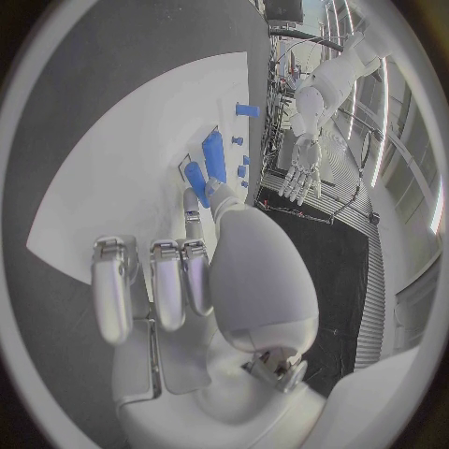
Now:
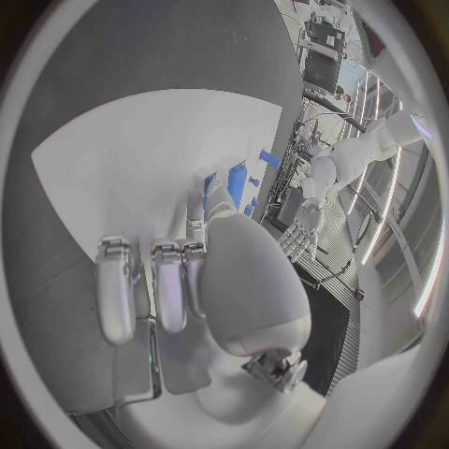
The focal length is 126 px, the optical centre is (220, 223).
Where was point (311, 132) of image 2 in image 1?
[289, 67]
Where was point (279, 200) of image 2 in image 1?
[274, 148]
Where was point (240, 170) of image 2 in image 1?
[214, 138]
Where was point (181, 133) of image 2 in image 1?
[139, 136]
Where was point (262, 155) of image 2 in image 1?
[238, 110]
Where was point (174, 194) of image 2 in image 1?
[154, 193]
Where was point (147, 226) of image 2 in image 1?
[140, 236]
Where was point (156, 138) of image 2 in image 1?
[117, 156]
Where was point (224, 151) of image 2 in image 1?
[193, 126]
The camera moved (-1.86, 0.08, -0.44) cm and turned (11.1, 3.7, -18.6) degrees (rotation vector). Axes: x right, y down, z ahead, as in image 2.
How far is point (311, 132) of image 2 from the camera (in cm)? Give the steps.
Same point in image 1: (289, 67)
Lens distortion: too large to triangulate
Depth ≈ 74.5 cm
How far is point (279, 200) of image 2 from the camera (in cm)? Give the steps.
Same point in image 1: (274, 148)
Lens distortion: too large to triangulate
Depth ≈ 84.8 cm
